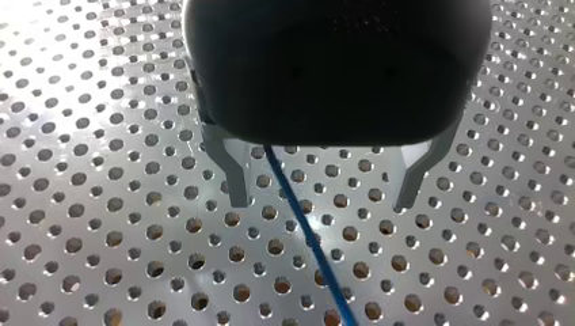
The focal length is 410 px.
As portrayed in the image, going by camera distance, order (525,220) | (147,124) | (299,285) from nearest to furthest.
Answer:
(299,285) < (525,220) < (147,124)

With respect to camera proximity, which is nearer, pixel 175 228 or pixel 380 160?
pixel 175 228

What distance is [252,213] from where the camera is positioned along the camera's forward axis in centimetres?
22.0

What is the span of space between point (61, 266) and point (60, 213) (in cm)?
3.0

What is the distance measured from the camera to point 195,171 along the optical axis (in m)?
0.23

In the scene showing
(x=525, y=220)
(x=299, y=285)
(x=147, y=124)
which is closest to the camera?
(x=299, y=285)

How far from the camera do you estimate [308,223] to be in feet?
0.72

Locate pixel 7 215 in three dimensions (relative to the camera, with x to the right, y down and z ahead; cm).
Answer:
(-15.0, 2.1, 21.8)

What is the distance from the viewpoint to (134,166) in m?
0.23

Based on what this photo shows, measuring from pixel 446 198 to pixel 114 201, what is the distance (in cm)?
18.2

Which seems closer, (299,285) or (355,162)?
(299,285)

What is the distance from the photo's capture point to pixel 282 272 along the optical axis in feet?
0.67

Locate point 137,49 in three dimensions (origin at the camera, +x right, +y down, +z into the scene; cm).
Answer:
(-10.6, -8.6, 28.3)

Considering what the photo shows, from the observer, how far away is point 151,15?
0.990 feet

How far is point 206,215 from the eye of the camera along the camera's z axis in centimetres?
22.0

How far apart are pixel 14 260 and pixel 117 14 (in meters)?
0.19

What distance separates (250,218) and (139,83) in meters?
0.12

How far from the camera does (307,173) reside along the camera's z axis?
23.4 cm

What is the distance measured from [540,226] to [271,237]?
143mm

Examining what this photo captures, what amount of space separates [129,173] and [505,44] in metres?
0.27

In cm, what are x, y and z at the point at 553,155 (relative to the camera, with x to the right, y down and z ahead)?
(15.5, -1.2, 24.5)

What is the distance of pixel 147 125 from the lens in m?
0.25

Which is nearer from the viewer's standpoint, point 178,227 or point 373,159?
point 178,227
